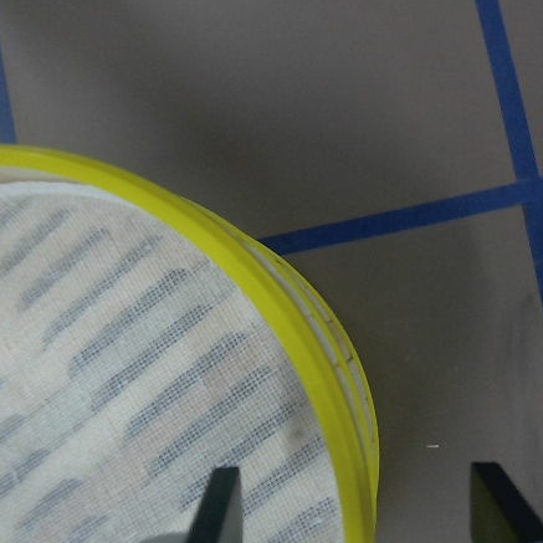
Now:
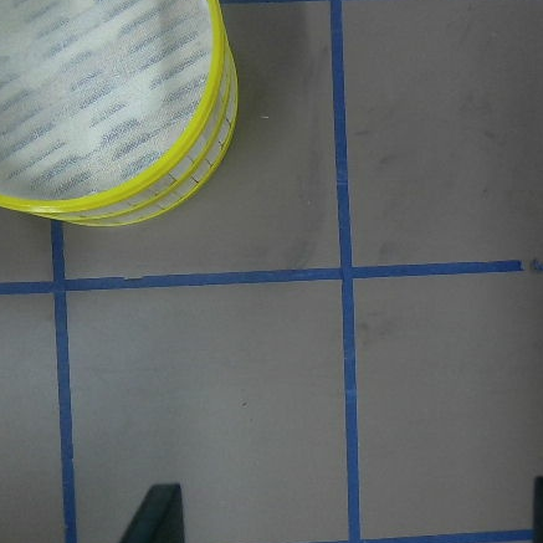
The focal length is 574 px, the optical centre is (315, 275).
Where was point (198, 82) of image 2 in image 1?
[307, 519]
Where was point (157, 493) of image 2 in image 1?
on the gripper
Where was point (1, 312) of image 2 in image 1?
out of view
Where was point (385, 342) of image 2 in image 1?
out of view
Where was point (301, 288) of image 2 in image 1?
out of view
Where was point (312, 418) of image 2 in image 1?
out of view
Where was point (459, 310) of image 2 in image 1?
out of view
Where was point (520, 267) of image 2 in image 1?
out of view
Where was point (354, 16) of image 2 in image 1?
out of view
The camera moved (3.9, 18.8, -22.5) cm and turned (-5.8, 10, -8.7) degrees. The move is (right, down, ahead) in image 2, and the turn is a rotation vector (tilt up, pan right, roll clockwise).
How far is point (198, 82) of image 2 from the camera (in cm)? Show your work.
In image 1: (307, 519)
Lens distortion: small
With the camera's turn undone = (307, 519) rotated by (5.8, -10, 8.7) degrees = (176, 446)
Parallax in y = 446 - 82 = 364 px
Pixels from centre = 446 - 275 = 171 px
Depth = (focal length · move down - pixels from centre · move ahead) / parallax = (574 · 18.8 - 171 · (-22.5)) / 364 = (10791.2 - (-3847.5)) / 364 = 14638.7 / 364 = 40.2 cm
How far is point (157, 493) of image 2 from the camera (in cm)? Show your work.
In image 1: it moves with the camera, so can't triangulate
Depth by eye ≈ 13.7 cm
